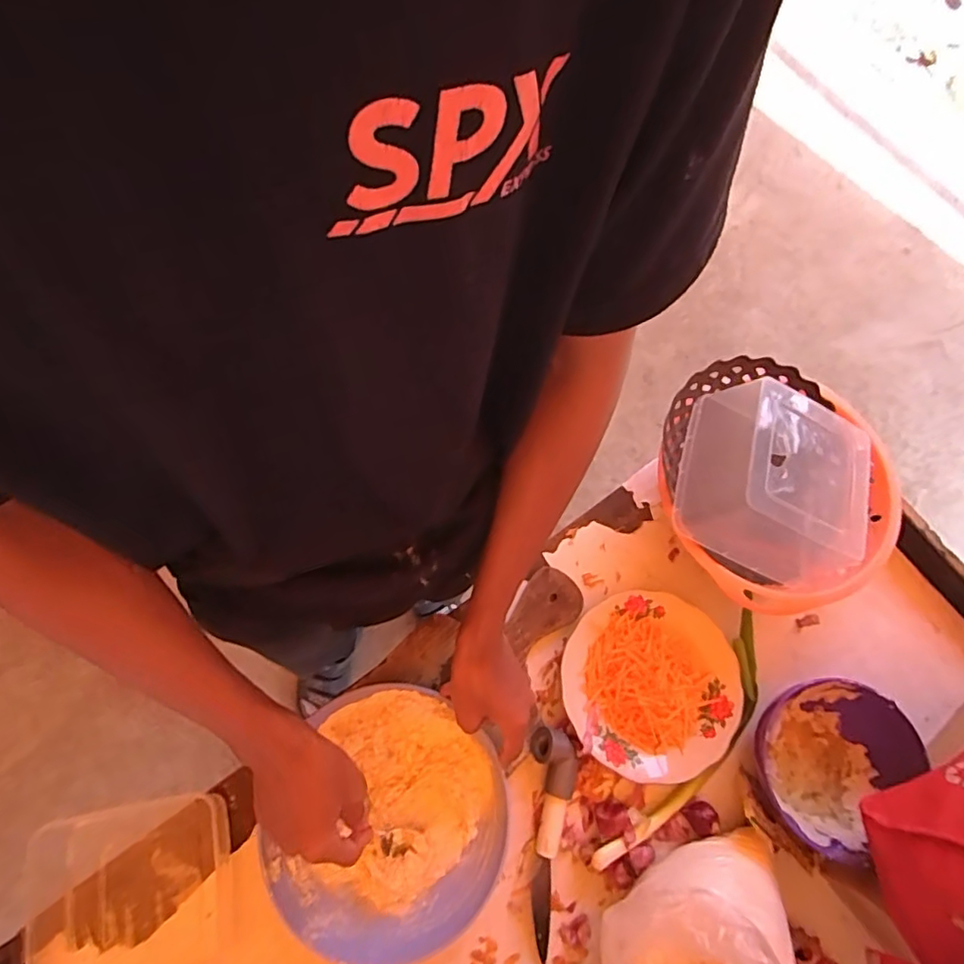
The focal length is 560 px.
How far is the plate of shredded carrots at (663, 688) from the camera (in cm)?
57.3
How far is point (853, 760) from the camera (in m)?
0.510
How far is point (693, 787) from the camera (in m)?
0.549
